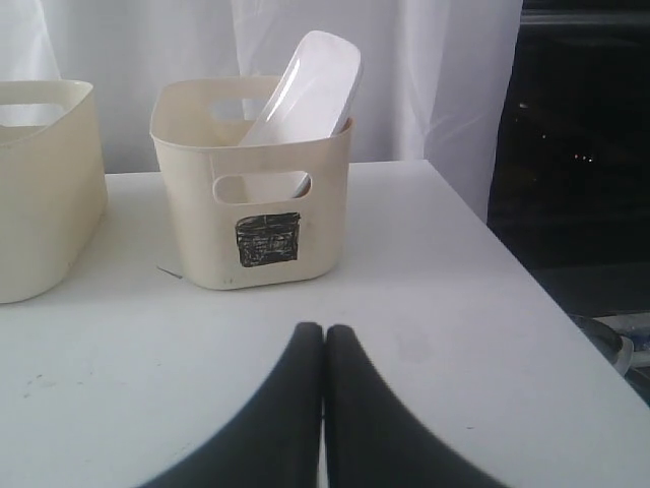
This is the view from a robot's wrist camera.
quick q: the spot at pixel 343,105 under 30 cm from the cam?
No.
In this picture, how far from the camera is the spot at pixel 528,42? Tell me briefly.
The spot at pixel 528,42 lies at roughly 128.4 cm from the camera.
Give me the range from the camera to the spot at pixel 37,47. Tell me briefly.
The spot at pixel 37,47 has a depth from the camera of 67.5 cm.
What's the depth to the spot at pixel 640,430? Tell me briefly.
The camera is separated from the spot at pixel 640,430 by 31.3 cm.
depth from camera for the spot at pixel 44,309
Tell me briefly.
In camera coordinates, the spot at pixel 44,309 has a depth of 44.8 cm.
